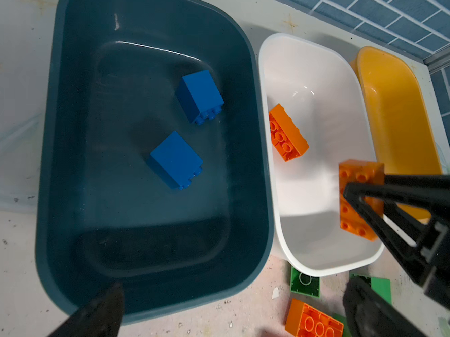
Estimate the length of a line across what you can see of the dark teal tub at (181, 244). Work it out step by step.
Actual size ~ 16.3 cm
Edges: (43, 142), (266, 159)
Size in pixels = sqrt((266 - 43)**2 + (159 - 142)**2) = 224 px
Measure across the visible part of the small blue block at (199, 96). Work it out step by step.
Actual size ~ 4.2 cm
Edges: (181, 106), (217, 88)
Size in pixels = sqrt((217 - 181)**2 + (106 - 88)**2) = 40 px
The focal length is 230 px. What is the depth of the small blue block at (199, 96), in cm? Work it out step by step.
Distance from the camera = focal length * actual size / size in pixels = 230 * 4.2 / 40 = 24.1 cm
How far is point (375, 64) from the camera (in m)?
0.371
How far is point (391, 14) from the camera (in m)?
0.464
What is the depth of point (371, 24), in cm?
48.7
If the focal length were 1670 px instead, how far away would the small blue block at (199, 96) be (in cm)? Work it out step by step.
Distance from the camera = focal length * actual size / size in pixels = 1670 * 4.2 / 40 = 175.3 cm
